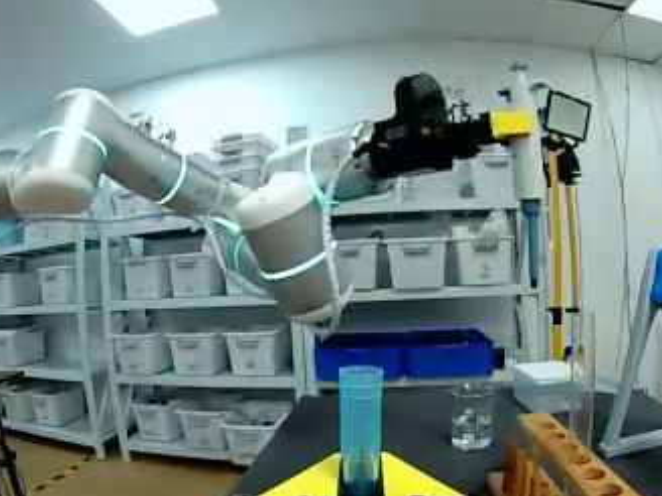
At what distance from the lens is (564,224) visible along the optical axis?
2240 mm

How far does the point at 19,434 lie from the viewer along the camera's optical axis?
2400mm

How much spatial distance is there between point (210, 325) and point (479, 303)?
165.3cm

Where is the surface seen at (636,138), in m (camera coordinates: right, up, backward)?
(2.105, 0.858, -2.363)

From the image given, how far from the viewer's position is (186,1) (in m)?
2.042

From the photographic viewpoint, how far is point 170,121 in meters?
2.859

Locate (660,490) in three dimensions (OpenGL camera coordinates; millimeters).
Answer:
(352, -249, -295)

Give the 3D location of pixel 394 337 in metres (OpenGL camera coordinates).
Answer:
(0.356, -0.502, -2.337)

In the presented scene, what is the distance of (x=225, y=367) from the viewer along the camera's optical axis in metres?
2.218

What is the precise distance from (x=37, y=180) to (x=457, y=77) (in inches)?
103.60

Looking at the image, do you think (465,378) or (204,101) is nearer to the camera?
(465,378)

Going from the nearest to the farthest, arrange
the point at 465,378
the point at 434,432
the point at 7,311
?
the point at 434,432, the point at 465,378, the point at 7,311

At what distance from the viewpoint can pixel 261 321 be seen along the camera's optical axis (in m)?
2.509

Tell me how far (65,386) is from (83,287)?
3.027ft

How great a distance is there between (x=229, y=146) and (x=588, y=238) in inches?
86.64

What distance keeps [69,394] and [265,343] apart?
1638 mm

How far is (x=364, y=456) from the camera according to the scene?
9.7cm

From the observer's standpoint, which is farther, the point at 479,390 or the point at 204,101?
the point at 204,101

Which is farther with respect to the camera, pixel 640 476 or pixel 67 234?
pixel 67 234

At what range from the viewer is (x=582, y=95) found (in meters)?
2.436

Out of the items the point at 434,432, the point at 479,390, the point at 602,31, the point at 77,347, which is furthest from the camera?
the point at 77,347

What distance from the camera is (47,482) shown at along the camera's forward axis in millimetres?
1718

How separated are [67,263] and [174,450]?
1659mm
